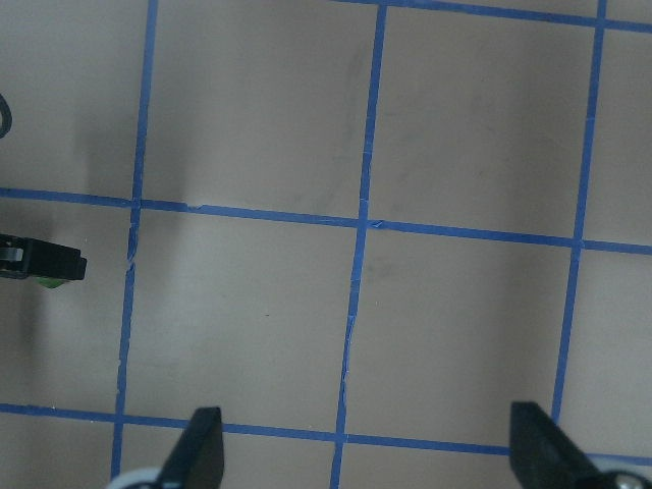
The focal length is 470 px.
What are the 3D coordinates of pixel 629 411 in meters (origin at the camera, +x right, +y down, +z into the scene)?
(0.337, 0.184, 0.526)

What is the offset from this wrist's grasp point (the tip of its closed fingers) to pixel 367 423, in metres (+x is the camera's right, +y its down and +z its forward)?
(0.032, 0.138, 0.363)

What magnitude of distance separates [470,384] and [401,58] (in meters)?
0.362

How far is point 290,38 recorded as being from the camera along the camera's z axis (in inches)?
19.68

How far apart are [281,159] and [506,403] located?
1.199 feet

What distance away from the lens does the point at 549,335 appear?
520mm

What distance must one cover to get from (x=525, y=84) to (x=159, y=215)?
1.367ft

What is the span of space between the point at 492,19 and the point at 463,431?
0.448 metres

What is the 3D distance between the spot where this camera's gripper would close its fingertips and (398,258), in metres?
0.362

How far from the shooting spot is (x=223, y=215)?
1.670ft

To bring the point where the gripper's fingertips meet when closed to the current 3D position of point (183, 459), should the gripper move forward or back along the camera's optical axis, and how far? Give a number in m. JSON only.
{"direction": "back", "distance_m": 0.045}

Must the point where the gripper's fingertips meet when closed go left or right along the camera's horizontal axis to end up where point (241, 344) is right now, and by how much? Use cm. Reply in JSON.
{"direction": "left", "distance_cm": 10.5}

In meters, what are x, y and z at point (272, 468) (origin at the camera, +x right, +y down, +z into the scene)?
(-0.061, 0.247, 0.525)

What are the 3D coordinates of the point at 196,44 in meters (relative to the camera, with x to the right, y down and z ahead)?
(-0.139, -0.214, 0.499)

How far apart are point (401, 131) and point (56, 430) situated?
1.640 ft

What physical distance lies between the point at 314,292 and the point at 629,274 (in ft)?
1.136

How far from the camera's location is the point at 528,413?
0.135m

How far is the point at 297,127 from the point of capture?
19.88 inches

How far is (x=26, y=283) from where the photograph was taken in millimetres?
510

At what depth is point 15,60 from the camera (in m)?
0.497

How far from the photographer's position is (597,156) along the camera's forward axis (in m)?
0.510

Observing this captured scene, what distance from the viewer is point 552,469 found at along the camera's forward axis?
0.117 m
